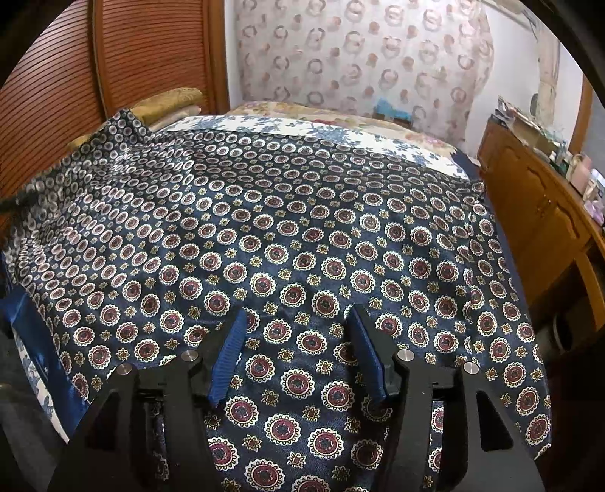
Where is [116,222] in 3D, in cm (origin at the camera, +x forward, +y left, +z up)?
(17.1, 17.1, 2.7)

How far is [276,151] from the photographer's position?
24.2 centimetres

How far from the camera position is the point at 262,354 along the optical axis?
0.337 ft

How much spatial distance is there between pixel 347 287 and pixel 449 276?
70mm

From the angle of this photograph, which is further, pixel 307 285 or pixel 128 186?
pixel 128 186

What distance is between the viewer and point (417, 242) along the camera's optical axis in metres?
0.145

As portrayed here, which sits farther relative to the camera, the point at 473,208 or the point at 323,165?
the point at 323,165

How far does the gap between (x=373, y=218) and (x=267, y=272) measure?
0.280ft

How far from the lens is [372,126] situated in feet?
3.777

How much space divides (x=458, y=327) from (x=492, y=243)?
82 millimetres

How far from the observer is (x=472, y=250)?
0.135 m

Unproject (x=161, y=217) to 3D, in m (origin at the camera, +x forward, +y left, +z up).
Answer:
(0.173, 0.116, 0.028)

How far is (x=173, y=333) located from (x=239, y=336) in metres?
0.043

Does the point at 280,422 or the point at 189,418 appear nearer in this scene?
the point at 189,418

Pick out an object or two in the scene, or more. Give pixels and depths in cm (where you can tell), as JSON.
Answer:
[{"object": "wooden dresser", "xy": [537, 212]}, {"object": "navy patterned cloth", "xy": [303, 235], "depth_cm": 15.6}, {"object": "slatted wooden door", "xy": [114, 68]}]

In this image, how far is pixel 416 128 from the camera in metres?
1.603

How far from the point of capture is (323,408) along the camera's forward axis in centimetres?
8.5

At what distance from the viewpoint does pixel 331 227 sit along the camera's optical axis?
159 millimetres
